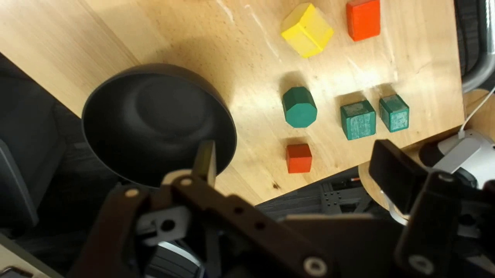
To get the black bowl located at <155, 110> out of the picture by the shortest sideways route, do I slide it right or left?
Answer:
left
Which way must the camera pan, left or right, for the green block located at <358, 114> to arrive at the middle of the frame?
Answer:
right
